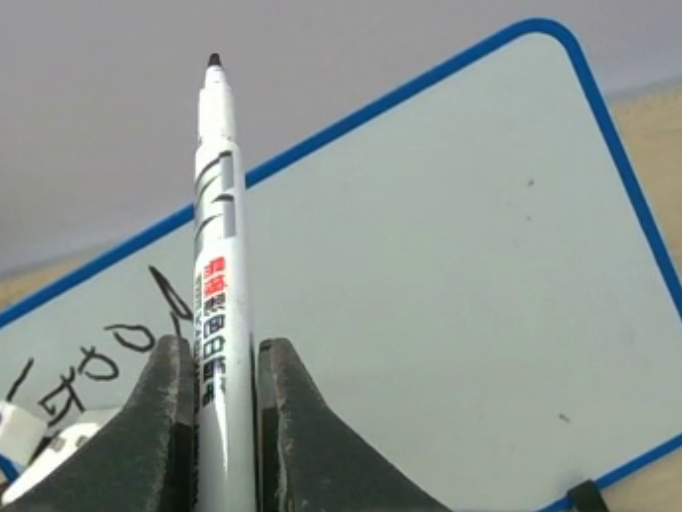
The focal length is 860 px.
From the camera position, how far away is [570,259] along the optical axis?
15.17 inches

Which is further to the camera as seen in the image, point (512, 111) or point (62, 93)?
point (62, 93)

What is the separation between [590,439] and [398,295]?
115 millimetres

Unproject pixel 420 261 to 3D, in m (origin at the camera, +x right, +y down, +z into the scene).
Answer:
(0.032, 0.003, 0.373)

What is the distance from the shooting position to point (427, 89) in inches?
14.09

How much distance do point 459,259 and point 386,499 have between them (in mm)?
295

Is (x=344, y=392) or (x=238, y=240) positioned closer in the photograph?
(x=238, y=240)

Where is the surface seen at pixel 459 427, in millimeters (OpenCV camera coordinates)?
(52, 77, 393)

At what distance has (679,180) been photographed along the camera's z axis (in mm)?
572

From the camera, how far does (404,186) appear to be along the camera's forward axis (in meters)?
0.365

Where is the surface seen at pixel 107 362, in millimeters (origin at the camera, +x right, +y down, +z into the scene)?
(-100, 45, 356)

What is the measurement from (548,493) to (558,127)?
167 mm

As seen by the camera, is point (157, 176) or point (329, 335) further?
point (157, 176)

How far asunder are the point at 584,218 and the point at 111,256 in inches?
7.94

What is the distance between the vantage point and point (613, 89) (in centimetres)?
68.8

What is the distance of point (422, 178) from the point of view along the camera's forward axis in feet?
1.199

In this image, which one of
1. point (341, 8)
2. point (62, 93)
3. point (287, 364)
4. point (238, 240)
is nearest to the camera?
point (287, 364)

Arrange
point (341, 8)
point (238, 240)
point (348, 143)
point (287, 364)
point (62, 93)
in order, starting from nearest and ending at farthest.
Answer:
point (287, 364) < point (238, 240) < point (348, 143) < point (341, 8) < point (62, 93)

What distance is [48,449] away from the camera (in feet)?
1.047

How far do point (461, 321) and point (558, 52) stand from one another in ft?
0.390

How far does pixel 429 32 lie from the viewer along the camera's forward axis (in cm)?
67.0

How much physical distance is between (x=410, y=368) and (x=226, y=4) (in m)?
0.386

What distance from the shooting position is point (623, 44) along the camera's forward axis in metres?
0.671
